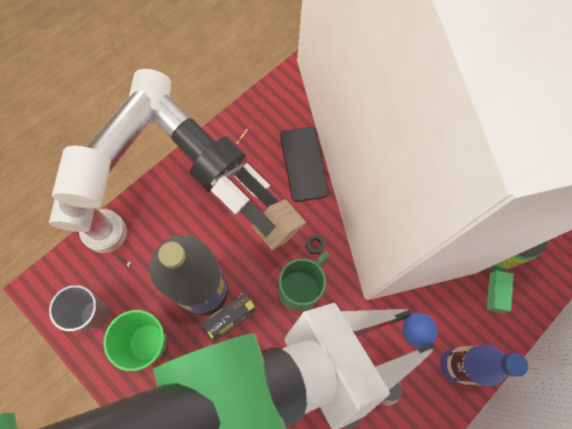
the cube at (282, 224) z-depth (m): 0.729
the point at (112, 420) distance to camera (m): 0.367
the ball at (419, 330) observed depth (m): 0.606
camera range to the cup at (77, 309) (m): 0.869
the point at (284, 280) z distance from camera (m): 0.912
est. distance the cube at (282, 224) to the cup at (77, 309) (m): 0.408
